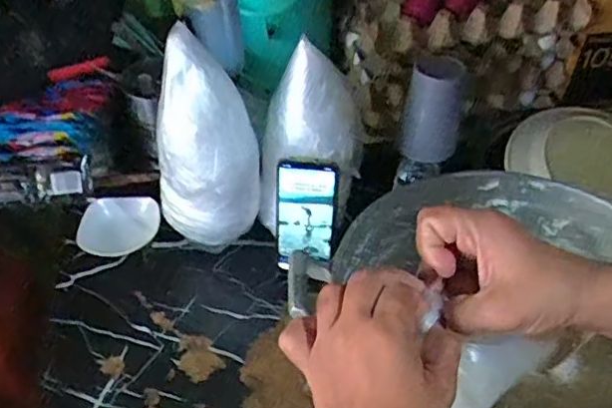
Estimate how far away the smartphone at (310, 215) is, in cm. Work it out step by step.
Opposite edges: (291, 160), (287, 270)
Actual span across the line of sight ~ 13.6 cm
Apparent span = sqrt((291 - 287)**2 + (270 - 160)**2) = 110 px
Focal length ~ 600 px
Depth = focal length * actual span / apparent span = 600 * 13.6 / 110 = 74.2 cm
